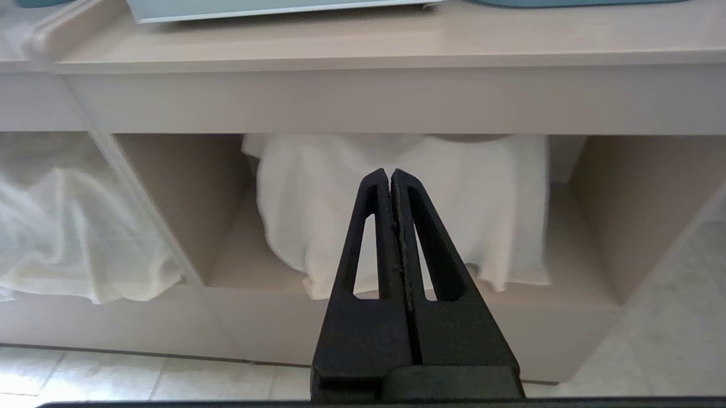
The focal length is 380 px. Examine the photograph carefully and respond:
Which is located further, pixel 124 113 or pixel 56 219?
pixel 56 219

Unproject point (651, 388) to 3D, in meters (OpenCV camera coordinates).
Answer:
(0.728, 0.467, 0.990)

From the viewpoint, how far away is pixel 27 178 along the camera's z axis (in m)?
0.777

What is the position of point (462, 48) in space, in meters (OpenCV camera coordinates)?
(0.105, -0.164, 0.411)

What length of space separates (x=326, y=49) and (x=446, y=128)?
0.167 metres

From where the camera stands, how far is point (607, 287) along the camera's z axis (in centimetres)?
77.5

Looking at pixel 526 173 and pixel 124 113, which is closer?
pixel 124 113

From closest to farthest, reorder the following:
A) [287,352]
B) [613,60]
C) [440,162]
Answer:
[613,60] → [440,162] → [287,352]

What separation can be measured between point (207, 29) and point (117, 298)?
0.678m

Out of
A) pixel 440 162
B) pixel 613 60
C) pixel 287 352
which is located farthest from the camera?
pixel 287 352

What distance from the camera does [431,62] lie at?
1.340ft

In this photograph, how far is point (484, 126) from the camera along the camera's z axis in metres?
0.467

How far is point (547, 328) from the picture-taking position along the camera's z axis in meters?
0.819

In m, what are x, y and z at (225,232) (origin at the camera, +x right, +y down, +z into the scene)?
(-0.312, 0.065, 0.882)

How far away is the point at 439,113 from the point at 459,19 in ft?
0.383

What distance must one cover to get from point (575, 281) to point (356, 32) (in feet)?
2.139

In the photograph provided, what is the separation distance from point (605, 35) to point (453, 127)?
18.1 cm

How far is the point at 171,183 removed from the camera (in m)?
0.678

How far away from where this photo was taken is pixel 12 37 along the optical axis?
19.84 inches

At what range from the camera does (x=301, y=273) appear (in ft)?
2.693

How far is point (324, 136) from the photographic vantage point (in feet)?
2.069

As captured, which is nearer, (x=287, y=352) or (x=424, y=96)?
(x=424, y=96)

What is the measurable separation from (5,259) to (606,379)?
1.511m
